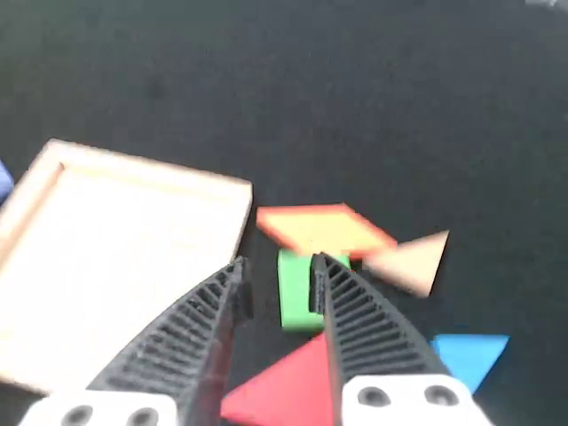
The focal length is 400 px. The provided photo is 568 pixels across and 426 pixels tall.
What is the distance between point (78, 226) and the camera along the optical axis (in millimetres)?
204

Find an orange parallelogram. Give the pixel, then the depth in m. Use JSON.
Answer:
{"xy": [324, 227], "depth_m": 0.211}

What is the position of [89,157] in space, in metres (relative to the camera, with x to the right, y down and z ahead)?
(-0.115, -0.032, 0.227)

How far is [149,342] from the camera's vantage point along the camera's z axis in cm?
9.0

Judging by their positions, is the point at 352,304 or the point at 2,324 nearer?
the point at 352,304

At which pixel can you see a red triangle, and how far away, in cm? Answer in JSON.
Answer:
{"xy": [285, 390], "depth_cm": 15.9}

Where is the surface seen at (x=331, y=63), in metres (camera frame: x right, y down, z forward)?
(0.027, -0.107, 0.287)

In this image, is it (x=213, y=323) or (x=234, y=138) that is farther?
(x=234, y=138)

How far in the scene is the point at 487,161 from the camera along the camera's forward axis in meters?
0.249

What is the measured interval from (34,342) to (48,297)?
0.066 feet

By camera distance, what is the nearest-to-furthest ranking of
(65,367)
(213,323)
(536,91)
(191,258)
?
1. (213,323)
2. (65,367)
3. (191,258)
4. (536,91)

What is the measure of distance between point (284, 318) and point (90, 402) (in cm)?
11.6

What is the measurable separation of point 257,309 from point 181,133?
119 millimetres

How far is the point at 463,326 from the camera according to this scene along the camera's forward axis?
192mm

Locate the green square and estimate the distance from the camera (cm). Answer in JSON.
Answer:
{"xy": [295, 303], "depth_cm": 18.8}

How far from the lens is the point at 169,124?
0.807ft

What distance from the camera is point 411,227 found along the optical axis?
0.720 feet

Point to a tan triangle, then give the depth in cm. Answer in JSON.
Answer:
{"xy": [412, 259], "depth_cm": 20.4}

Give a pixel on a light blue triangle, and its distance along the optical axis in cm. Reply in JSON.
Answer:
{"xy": [469, 352], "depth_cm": 18.1}

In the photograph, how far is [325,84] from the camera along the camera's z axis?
27.5 centimetres

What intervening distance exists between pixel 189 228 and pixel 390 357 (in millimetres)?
145

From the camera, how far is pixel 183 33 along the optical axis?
0.291 metres
